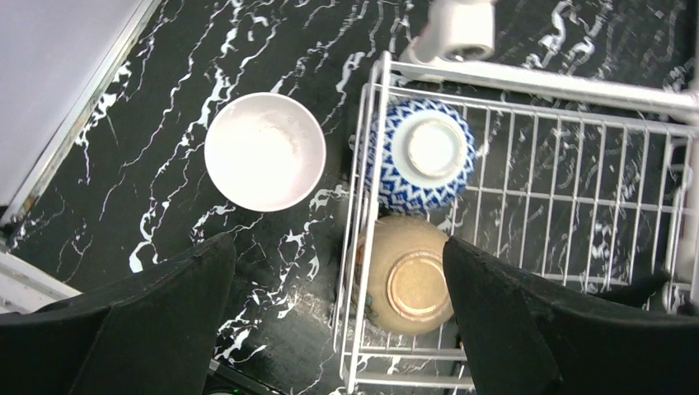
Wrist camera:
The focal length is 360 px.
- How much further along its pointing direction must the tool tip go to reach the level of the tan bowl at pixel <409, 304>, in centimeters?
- 3.9 centimeters
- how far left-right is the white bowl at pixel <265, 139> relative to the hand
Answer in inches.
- left 3.0 inches
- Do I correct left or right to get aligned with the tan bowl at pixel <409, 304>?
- right
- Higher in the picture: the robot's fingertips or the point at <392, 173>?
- the point at <392, 173>
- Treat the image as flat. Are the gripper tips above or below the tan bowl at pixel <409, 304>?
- above
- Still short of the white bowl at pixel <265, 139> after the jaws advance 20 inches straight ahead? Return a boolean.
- false
